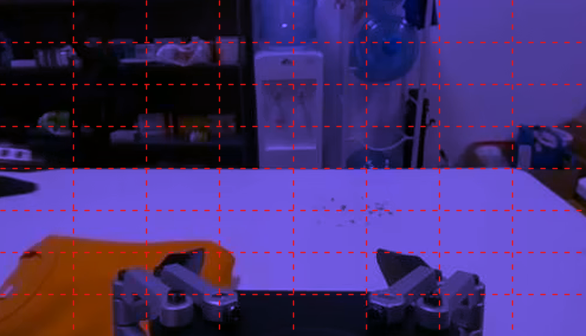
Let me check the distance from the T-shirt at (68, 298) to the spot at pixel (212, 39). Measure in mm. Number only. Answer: 1778
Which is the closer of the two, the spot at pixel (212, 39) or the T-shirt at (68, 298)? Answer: T-shirt at (68, 298)
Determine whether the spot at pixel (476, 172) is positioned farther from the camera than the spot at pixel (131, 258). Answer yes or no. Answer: yes
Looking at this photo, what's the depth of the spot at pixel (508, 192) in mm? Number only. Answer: 637
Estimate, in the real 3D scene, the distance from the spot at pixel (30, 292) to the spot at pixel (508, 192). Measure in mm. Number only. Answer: 678
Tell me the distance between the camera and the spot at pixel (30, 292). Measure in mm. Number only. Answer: 403
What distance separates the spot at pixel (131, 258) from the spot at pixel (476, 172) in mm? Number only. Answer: 586
